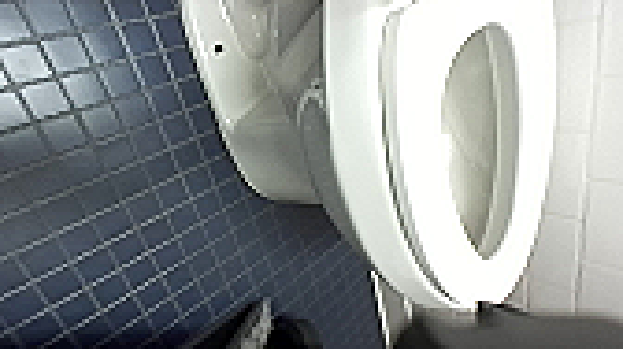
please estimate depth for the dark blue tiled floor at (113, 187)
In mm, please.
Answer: 525 millimetres
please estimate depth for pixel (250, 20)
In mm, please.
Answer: 589 millimetres
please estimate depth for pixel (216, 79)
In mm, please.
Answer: 588 millimetres
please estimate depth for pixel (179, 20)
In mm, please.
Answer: 559 millimetres
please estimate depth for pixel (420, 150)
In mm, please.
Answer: 300 millimetres
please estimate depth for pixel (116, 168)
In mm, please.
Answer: 526 millimetres
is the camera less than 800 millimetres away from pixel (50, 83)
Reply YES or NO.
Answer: YES
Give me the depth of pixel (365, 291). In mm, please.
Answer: 984 millimetres
